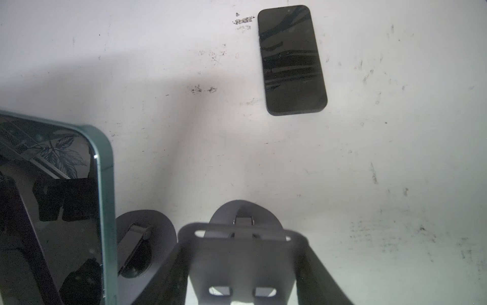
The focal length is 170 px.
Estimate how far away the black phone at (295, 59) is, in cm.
21.6
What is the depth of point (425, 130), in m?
0.192
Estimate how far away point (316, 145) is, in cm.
19.3
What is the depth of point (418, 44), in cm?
22.2
